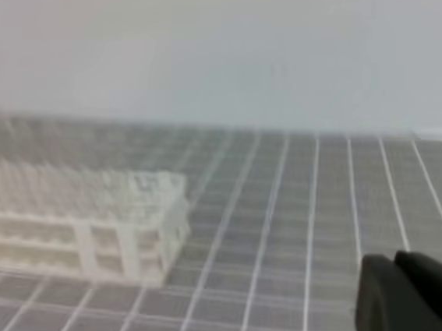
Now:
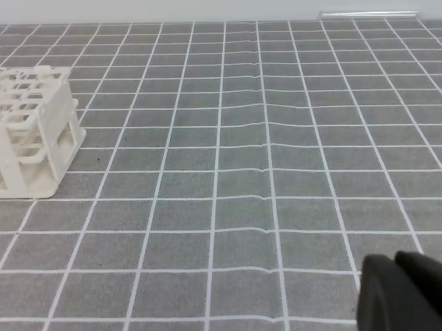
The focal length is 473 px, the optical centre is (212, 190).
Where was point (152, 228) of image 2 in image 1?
[246, 327]
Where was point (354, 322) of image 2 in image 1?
out of view
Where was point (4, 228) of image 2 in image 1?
[118, 309]
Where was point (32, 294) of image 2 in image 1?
out of view
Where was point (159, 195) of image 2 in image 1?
[254, 293]
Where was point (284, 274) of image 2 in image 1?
out of view
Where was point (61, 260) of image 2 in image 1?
out of view
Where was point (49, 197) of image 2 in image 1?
[157, 286]
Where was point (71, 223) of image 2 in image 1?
[176, 311]
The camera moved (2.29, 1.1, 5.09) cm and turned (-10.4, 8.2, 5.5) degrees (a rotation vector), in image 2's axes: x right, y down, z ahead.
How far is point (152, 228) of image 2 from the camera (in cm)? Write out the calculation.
In image 1: (246, 327)
Lens distortion: small
Without the rotation = (246, 327) rotated by (10.4, -8.2, -5.5) degrees = (187, 237)
Shift in x = 187 − 152 = 35 px
Pixels from centre = 187 − 212 = -25 px
Depth = (focal length × move right − pixels from centre × move ahead) ÷ shift = (473 × 2.29 − (-25) × 5.09) ÷ 35 = (1083.17 − (-127.25)) ÷ 35 = 1210.42 ÷ 35 = 34.6 cm
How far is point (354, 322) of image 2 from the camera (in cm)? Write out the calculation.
In image 1: out of view, so can't triangulate
Estimated depth ≈ 27.7 cm
